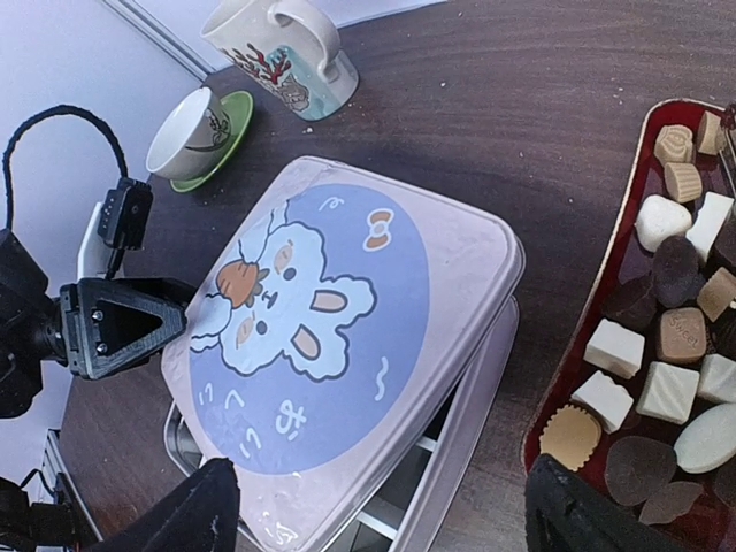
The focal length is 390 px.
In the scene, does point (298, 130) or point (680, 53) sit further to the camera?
point (298, 130)

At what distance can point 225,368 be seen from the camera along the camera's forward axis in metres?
0.20

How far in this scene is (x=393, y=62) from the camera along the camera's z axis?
340 millimetres

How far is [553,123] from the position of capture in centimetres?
23.3

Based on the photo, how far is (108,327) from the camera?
0.21 meters

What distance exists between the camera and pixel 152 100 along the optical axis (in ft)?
1.92

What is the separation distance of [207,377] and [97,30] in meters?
0.66

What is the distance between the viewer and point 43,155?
439 mm

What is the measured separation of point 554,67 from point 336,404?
0.28m

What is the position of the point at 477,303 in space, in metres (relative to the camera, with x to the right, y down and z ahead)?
(0.040, 0.012, 0.147)

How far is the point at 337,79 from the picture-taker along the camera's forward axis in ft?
1.08

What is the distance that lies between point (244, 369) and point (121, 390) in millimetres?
318

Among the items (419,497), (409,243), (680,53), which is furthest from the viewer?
(680,53)

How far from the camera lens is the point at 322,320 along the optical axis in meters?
0.18

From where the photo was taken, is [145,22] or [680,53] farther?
[145,22]

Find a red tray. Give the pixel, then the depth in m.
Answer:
(573,346), 0.165 m

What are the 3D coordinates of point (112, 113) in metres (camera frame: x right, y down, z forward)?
(-0.450, -0.274, 0.526)

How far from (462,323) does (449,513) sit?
0.12 metres
